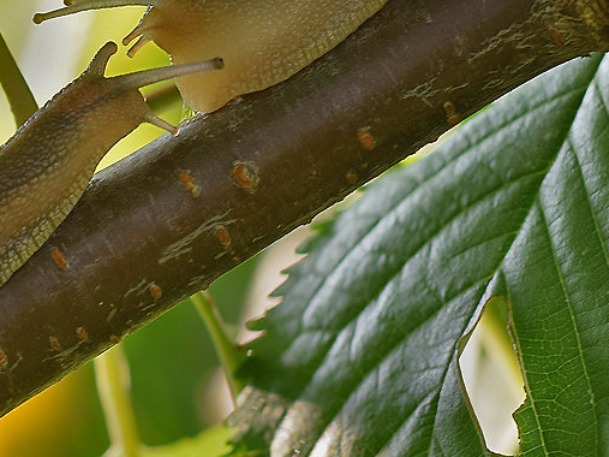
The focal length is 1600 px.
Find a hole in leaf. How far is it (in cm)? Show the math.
Location: (493, 379)
Edges: (488, 300), (499, 455)
Size in pixels = √((499 − 488)² + (455 − 300)²) = 155 px
Real size ≈ 1.6 cm
Depth = focal length × real size / size in pixels = 1600 × 1.6 / 155 = 16.5 cm
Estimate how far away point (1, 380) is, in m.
0.108
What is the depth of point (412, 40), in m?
0.110
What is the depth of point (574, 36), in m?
0.110
